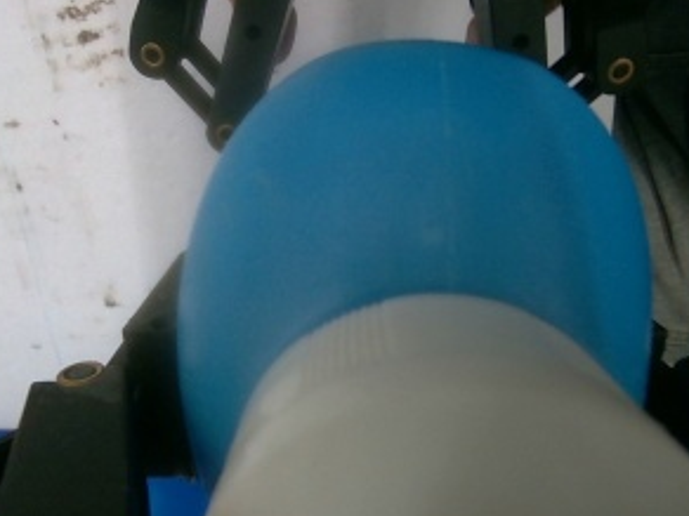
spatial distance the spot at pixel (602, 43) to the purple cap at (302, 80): not found
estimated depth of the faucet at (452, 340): no faucet visible
the white cap at (463, 437) vs the spot at pixel (1, 121) closest: the white cap at (463, 437)
